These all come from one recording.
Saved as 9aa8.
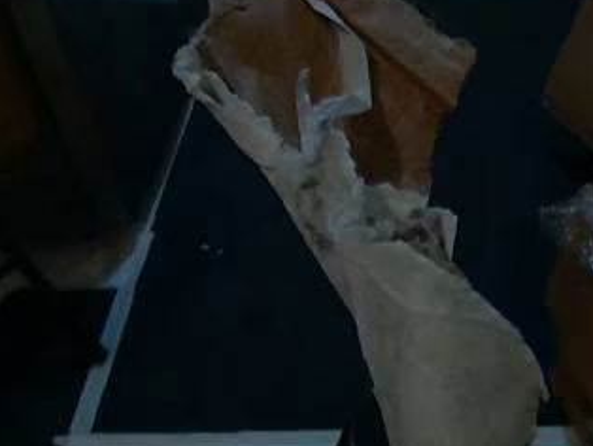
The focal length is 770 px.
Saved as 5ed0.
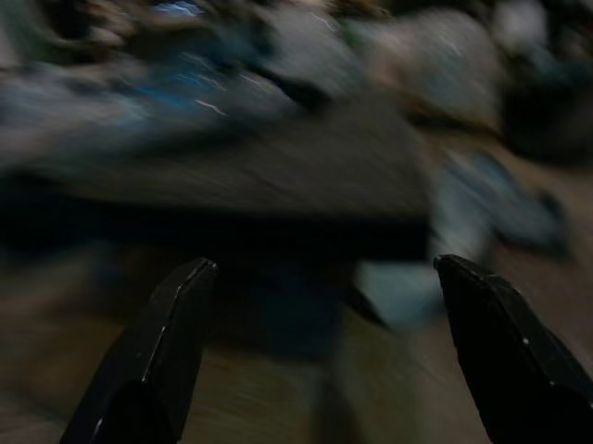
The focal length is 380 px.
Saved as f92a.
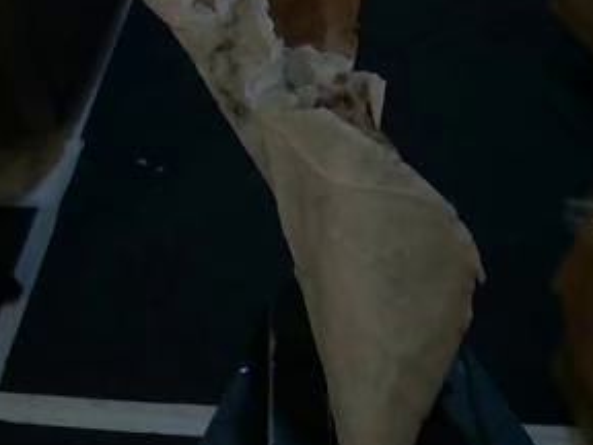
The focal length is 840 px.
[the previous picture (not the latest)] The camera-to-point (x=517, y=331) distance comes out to 72 mm.
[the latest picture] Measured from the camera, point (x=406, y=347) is 70 mm away.
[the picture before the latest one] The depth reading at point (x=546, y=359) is 67 mm.
